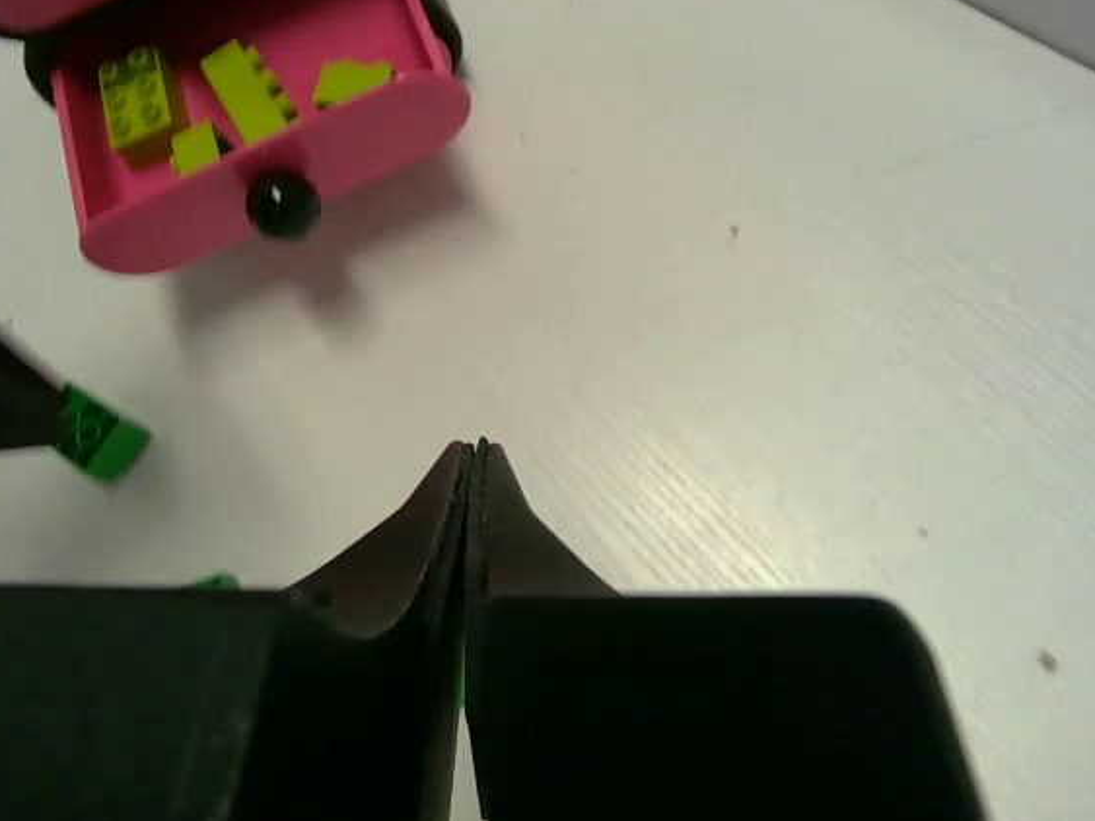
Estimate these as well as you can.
Turning the camera which way, left or right, would fail to move the yellow-green lego at (246, 84) toward the centre of the frame? Format: JSON
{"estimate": "right"}
If we cropped this photo down to only its left half, would the yellow-green lego at (246, 84) still be in it? Format: JSON
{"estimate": "yes"}
